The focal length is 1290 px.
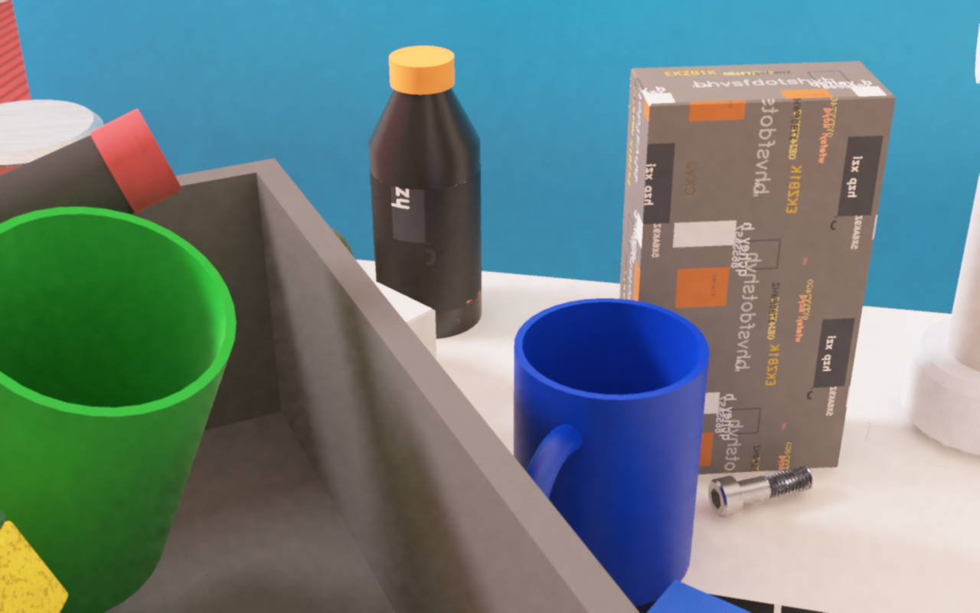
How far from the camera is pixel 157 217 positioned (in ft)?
1.69

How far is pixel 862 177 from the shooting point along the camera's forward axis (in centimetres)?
48.0

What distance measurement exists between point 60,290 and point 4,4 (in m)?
3.18

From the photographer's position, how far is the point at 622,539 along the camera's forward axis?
45.7cm

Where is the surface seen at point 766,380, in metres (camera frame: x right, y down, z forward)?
(0.112, 0.030, 0.522)

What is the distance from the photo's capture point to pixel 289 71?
0.84m

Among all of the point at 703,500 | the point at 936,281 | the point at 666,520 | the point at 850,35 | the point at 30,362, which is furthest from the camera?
the point at 936,281

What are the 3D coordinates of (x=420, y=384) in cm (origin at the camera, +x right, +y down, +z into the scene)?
(-2.1, 2.3, 38.6)

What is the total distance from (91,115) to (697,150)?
11.78 inches

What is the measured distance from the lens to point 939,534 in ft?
1.67

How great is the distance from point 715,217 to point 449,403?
157 mm

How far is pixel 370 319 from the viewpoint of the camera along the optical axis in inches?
16.52

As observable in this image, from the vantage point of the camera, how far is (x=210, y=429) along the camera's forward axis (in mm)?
569

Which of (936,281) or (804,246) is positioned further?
(936,281)

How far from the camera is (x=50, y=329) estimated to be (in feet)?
1.39

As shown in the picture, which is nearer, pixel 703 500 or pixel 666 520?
pixel 666 520

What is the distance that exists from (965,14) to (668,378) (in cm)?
37.5
